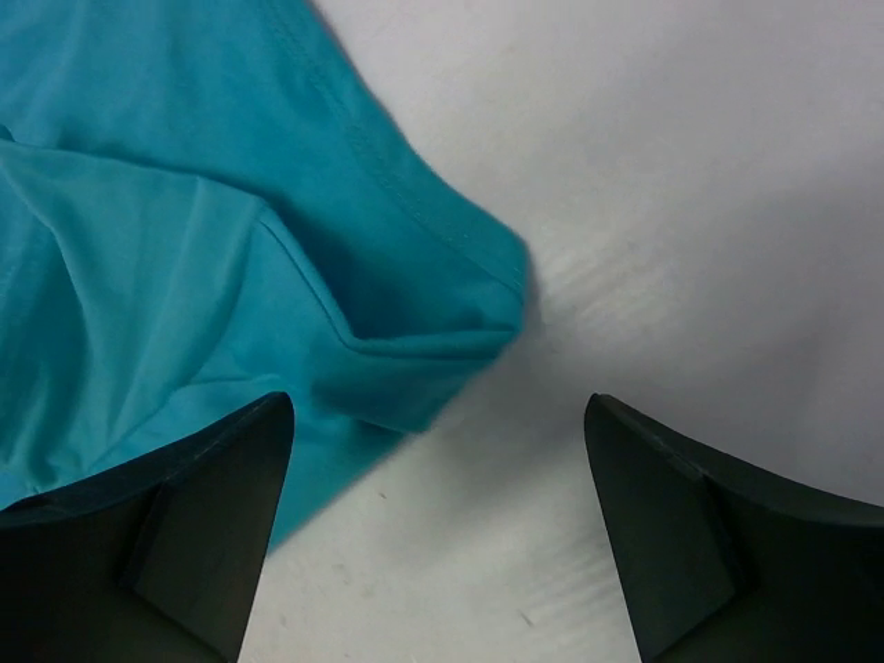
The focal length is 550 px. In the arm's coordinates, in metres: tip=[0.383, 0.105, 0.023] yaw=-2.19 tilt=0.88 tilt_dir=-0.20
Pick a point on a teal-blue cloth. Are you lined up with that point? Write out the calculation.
Teal-blue cloth: at (228, 234)
Going straight down, the gripper lands at: (450, 389)
Error right in the image ≈ -0.088 m
Error up in the image ≈ 0.049 m
Image right, in the arm's axes = (cos(yaw), sin(yaw)) = (cos(-2.19), sin(-2.19)) = (-0.580, -0.814)
Image up, in the arm's axes = (-sin(yaw), cos(yaw)) = (0.814, -0.580)
Move = error right · image right + error up · image up = -0.088 · (-0.580, -0.814) + 0.049 · (0.814, -0.580) = (0.091, 0.043) m
Target = tip + move = (0.383, 0.105) + (0.091, 0.043) = (0.474, 0.148) m
Length of the move = √(0.091² + 0.043²) = 0.101 m
Lined up (within 0.02 m)? 0.101 ≥ 0.02, so no
